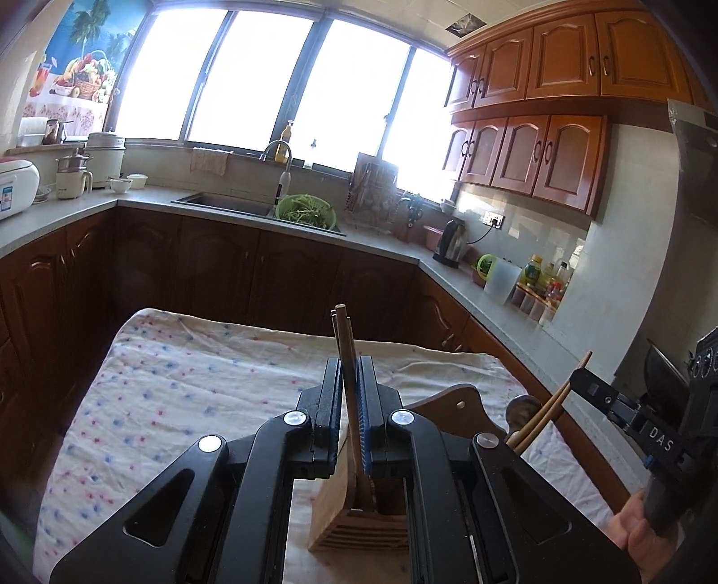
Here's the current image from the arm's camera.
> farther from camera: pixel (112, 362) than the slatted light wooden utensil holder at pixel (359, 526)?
Yep
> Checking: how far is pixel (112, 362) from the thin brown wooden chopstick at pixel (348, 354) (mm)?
Roughly 375 mm
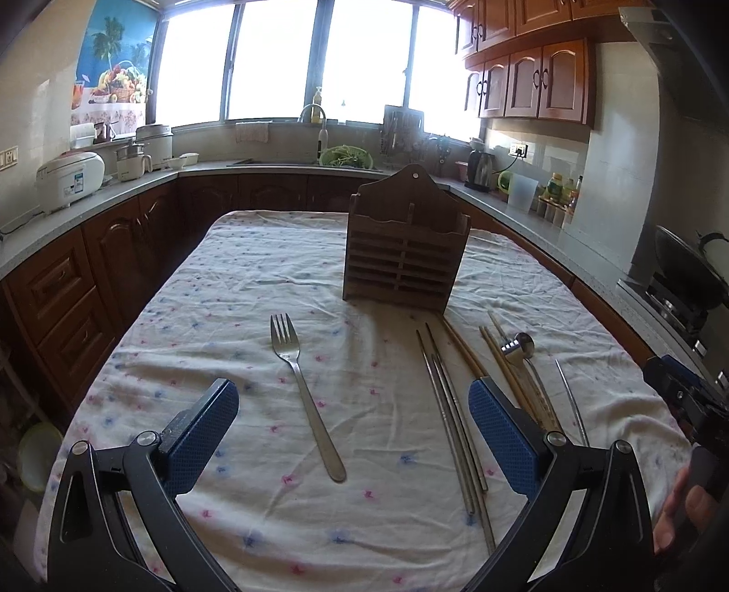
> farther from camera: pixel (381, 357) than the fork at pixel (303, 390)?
Yep
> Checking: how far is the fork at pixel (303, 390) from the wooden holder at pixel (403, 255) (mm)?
Roughly 197 mm
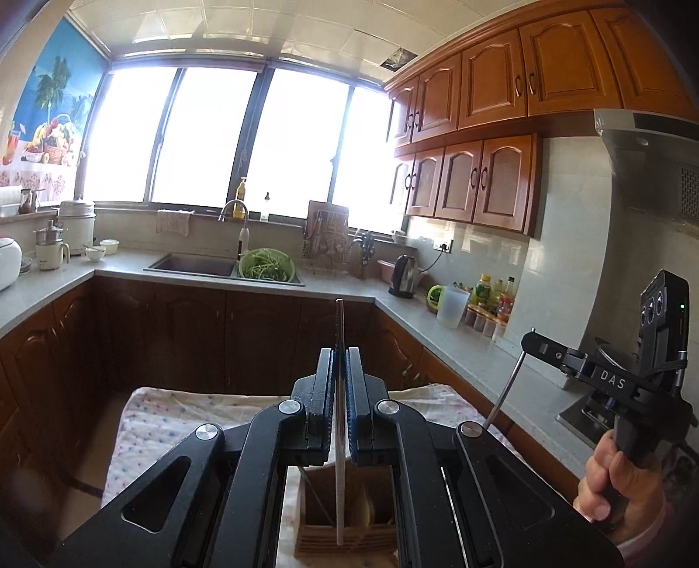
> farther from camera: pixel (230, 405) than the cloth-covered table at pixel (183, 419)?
Yep
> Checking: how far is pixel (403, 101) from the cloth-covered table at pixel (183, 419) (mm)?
Roughly 1993 mm
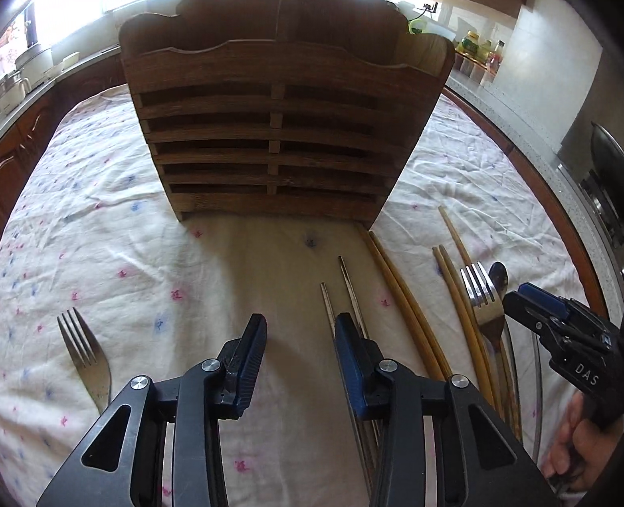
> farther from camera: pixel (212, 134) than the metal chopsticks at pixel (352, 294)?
Nope
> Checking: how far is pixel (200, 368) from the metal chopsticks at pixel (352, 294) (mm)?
Roughly 98 mm
